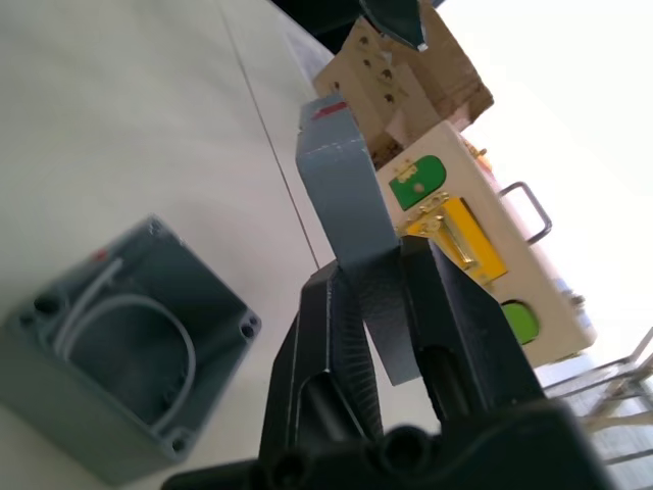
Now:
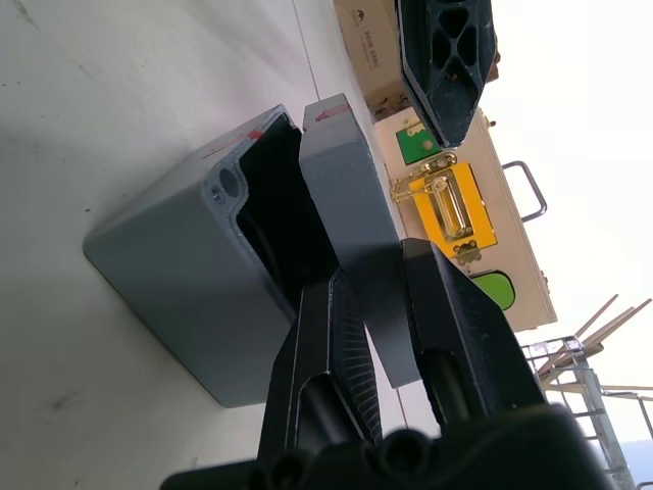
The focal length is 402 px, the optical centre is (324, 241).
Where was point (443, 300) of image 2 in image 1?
on the gripper
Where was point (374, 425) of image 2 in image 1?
on the gripper
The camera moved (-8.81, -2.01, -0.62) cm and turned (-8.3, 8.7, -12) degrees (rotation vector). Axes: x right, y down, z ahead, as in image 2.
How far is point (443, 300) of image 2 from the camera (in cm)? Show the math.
In image 1: it moves with the camera, so can't triangulate
Depth by eye ≈ 6.7 cm
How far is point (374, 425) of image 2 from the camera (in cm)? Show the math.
In image 1: it moves with the camera, so can't triangulate
Depth by eye ≈ 7.3 cm
